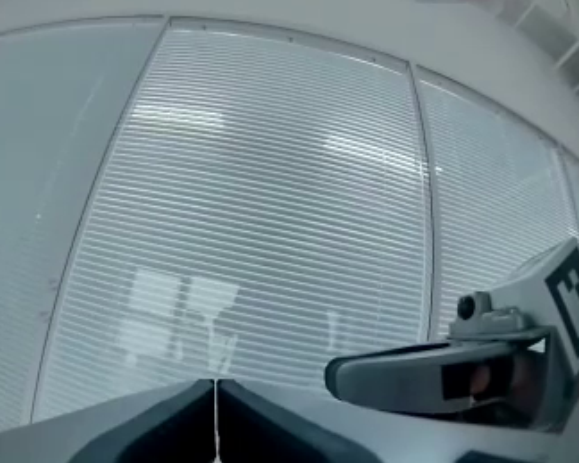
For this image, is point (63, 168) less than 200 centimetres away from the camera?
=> yes
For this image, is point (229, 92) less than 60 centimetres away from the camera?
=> no
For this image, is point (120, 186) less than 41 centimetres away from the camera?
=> no
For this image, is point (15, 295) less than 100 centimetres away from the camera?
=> yes
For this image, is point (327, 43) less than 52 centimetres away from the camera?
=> no
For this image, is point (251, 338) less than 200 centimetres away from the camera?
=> yes
